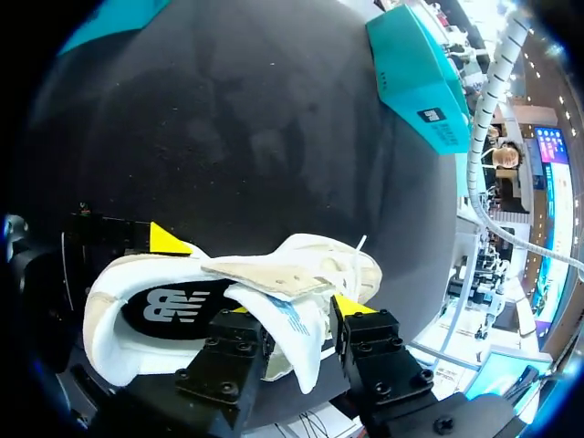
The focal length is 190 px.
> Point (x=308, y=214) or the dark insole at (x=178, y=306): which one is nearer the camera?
the dark insole at (x=178, y=306)
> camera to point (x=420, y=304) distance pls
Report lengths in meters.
0.489m
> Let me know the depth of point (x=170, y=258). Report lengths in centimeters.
9.9cm
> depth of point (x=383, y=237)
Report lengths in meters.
0.316m
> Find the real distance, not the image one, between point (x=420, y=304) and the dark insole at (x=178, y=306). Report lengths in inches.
24.4in
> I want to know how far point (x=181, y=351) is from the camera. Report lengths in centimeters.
10.0cm
